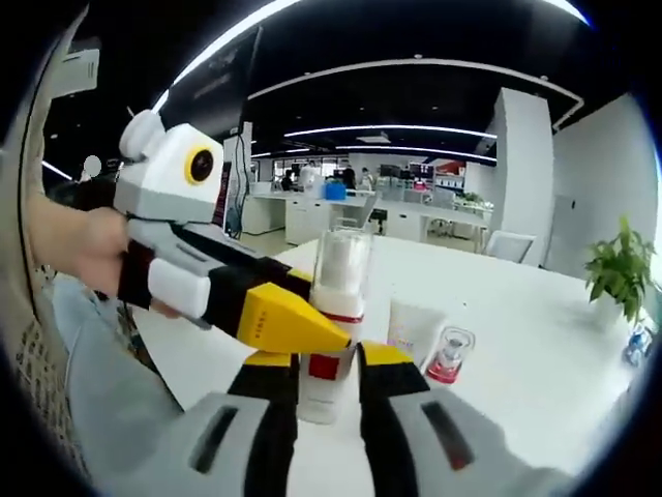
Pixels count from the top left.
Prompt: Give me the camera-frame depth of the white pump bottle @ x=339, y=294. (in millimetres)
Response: Approximately 99 millimetres.

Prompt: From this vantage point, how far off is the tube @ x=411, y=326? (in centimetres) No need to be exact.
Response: About 20 centimetres from the camera.

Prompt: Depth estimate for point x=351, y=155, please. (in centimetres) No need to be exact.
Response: Close to 555 centimetres.

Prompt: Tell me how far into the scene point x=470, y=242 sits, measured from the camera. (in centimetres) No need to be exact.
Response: 371 centimetres, roughly.

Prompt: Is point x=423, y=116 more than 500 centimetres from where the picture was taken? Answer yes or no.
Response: No

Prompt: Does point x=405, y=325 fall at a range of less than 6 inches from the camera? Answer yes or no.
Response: No

